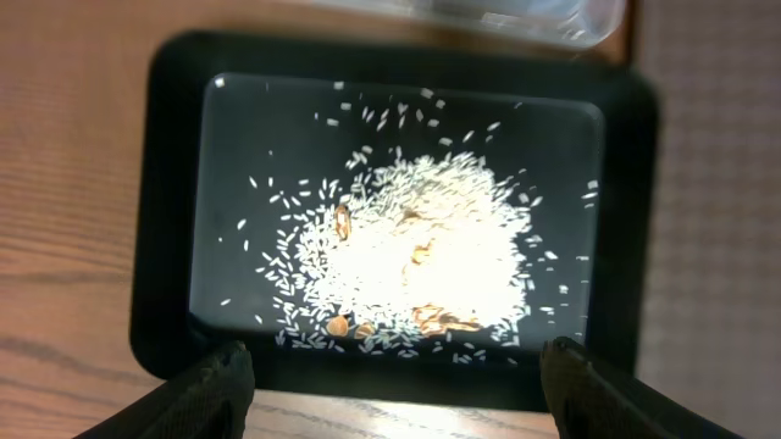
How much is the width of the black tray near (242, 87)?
27.2 cm.
